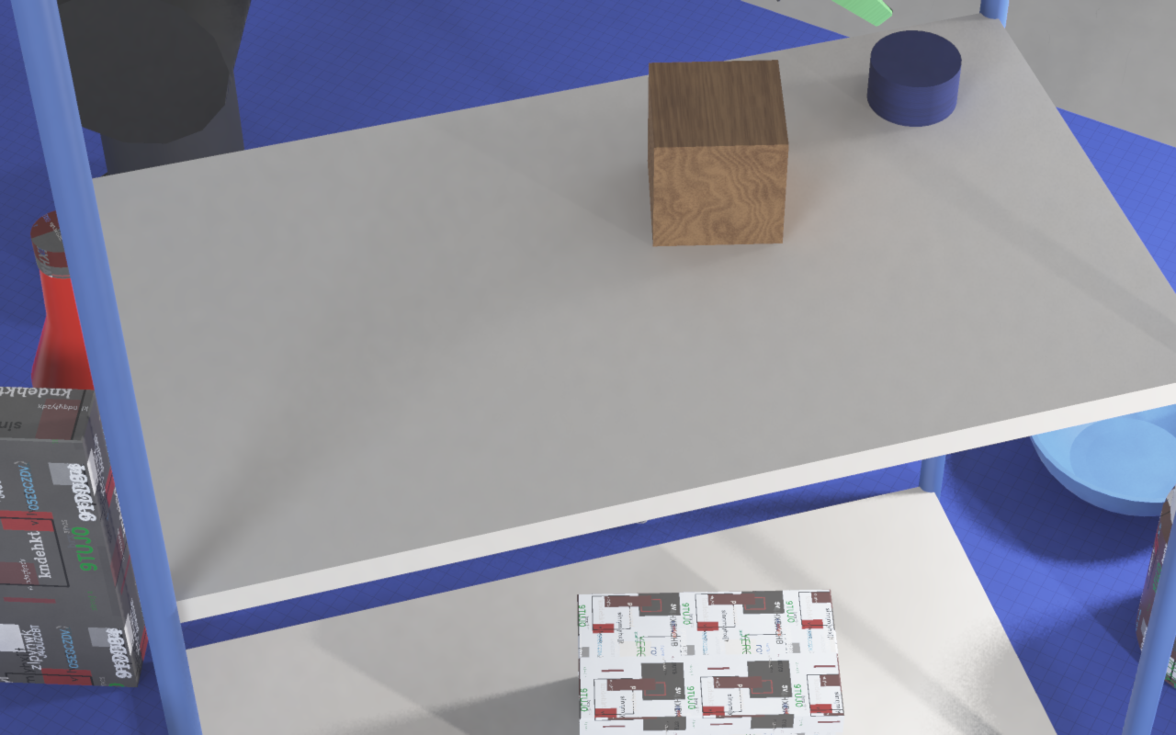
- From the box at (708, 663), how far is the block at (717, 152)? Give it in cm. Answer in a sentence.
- Taking depth into account, the box at (708, 663) and the block at (717, 152) are 30.3 cm apart.
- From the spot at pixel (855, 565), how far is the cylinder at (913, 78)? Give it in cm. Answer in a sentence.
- Taking depth into account, the spot at pixel (855, 565) and the cylinder at (913, 78) are 34.1 cm apart.
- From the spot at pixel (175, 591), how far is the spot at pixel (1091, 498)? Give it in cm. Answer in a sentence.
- Taking depth into account, the spot at pixel (175, 591) and the spot at pixel (1091, 498) are 59.3 cm apart.
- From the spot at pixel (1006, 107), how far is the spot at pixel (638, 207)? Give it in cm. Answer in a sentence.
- Taking depth into account, the spot at pixel (1006, 107) and the spot at pixel (638, 207) are 17.0 cm apart.
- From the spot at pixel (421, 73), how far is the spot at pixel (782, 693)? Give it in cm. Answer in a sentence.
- Taking depth into account, the spot at pixel (421, 73) and the spot at pixel (782, 693) are 59.6 cm apart.
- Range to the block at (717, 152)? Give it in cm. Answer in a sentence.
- The block at (717, 152) appears at a camera distance of 98.5 cm.
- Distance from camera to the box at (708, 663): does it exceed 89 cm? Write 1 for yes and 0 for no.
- 1
